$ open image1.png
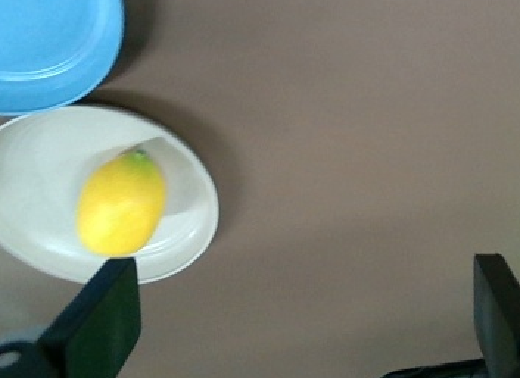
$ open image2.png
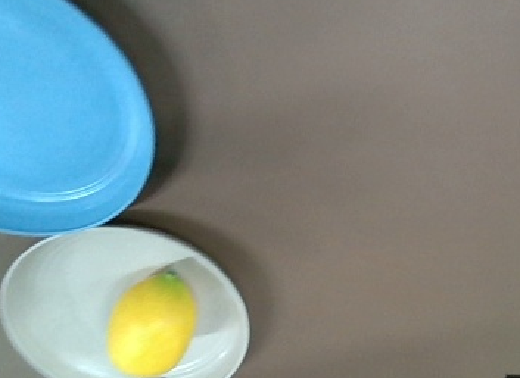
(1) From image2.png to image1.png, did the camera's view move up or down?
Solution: down
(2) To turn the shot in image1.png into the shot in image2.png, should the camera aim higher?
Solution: yes
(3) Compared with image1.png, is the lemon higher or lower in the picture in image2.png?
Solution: lower
